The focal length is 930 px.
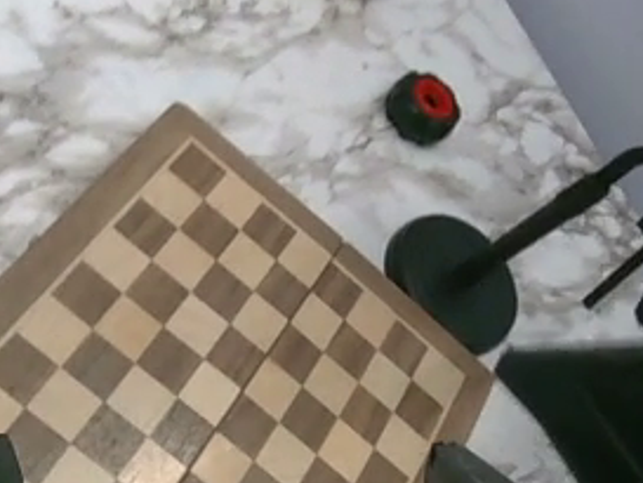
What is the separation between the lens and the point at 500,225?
762mm

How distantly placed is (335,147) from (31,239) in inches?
10.10

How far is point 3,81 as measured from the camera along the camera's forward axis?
579 millimetres

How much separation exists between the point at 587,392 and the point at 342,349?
0.924 feet

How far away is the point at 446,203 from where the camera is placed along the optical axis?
74.0 cm

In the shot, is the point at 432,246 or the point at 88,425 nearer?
the point at 88,425

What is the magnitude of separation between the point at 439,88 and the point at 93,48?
0.276 metres

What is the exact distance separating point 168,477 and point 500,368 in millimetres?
217

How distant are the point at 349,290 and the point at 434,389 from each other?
0.086m

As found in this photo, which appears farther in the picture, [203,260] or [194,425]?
[203,260]

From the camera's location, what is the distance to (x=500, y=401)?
0.670 metres

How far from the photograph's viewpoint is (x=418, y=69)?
0.802m

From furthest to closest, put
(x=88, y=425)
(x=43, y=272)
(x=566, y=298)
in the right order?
1. (x=566, y=298)
2. (x=43, y=272)
3. (x=88, y=425)

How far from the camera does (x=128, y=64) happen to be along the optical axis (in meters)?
0.639

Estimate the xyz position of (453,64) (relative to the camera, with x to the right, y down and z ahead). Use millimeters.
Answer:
(113, -150, 831)

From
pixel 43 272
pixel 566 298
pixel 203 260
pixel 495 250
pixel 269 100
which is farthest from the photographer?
pixel 566 298

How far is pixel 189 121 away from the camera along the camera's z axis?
2.001ft

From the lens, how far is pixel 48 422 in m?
0.460

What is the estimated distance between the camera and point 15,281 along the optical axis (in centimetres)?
49.1

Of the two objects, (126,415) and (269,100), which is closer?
(126,415)

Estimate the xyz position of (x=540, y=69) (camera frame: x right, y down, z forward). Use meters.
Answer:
(0.202, -0.157, 0.898)

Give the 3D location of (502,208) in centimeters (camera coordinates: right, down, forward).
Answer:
(14.7, -2.5, 77.4)

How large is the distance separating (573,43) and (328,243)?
1.405 ft
